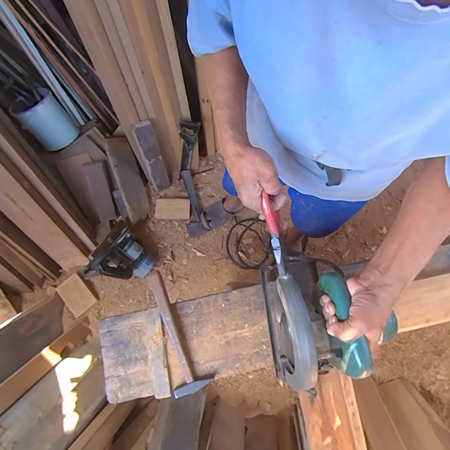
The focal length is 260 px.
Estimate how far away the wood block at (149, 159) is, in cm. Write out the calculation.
Edge pixels: (140, 122), (164, 190)
Physical span across the line of sight: about 33.9 cm
Apparent span = sqrt((164 - 140)^2 + (190 - 122)^2) = 72 px
Distance = focal length * physical span / apparent span = 260 * 33.9 / 72 = 122.4 cm
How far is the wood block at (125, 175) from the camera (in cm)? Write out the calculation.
Edge pixels: (114, 137), (140, 220)
Physical span across the line of sight: about 41.5 cm
Apparent span = sqrt((140 - 114)^2 + (220 - 137)^2) = 87 px
Distance = focal length * physical span / apparent span = 260 * 41.5 / 87 = 124.0 cm
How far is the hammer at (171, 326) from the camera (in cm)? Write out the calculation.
Edge pixels: (157, 270), (185, 396)
Physical span across the line of sight: about 30.4 cm
Apparent span = sqrt((185 - 157)^2 + (396 - 270)^2) = 129 px
Distance = focal length * physical span / apparent span = 260 * 30.4 / 129 = 61.3 cm
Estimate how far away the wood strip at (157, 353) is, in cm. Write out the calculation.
Edge pixels: (151, 308), (162, 398)
Physical span across the line of sight: about 21.4 cm
Apparent span = sqrt((162 - 151)^2 + (398 - 308)^2) = 91 px
Distance = focal length * physical span / apparent span = 260 * 21.4 / 91 = 61.1 cm
